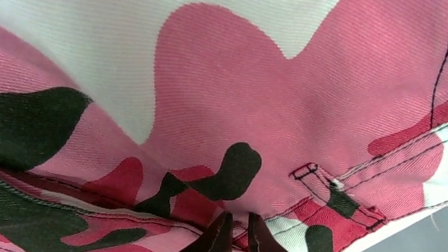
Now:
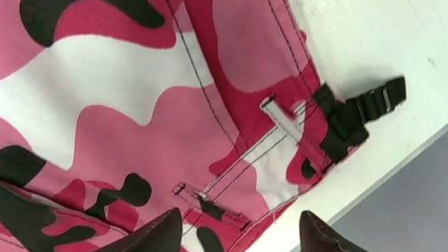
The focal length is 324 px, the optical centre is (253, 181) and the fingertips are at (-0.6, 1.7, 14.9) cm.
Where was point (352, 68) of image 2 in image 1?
out of view
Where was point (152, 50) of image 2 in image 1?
out of view
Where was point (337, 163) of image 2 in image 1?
out of view
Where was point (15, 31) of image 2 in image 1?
out of view
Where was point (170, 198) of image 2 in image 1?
[284, 183]
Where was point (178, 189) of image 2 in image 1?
[304, 171]
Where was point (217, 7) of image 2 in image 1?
out of view
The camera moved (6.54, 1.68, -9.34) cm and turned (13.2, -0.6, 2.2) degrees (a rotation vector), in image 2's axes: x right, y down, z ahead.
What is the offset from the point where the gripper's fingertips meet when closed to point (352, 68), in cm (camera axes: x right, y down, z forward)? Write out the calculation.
Same point in image 1: out of view, so can't triangulate
Depth by eye ≈ 18.9 cm
Right of the camera = (x - centre x) * depth / focal length = (352 - 253) * 18.9 / 324 = 5.8 cm
Down from the camera = (y - centre y) * depth / focal length = (68 - 181) * 18.9 / 324 = -6.6 cm
From the fingertips = (right, down, depth) - fingertips = (5.8, -6.6, 18.9) - (-0.6, 1.7, 14.9) = (6.4, -8.3, 4.0) cm
Would closing now pinch that exact spot? no
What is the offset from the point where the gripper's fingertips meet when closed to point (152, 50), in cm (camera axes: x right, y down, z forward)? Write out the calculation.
Same point in image 1: out of view, so can't triangulate
Depth by eye ≈ 15.4 cm
Right of the camera = (x - centre x) * depth / focal length = (152 - 253) * 15.4 / 324 = -4.8 cm
Down from the camera = (y - centre y) * depth / focal length = (50 - 181) * 15.4 / 324 = -6.2 cm
From the fingertips = (right, down, depth) - fingertips = (-4.8, -6.2, 15.4) - (-0.6, 1.7, 14.9) = (-4.2, -7.9, 0.5) cm
Would closing now pinch that exact spot? no
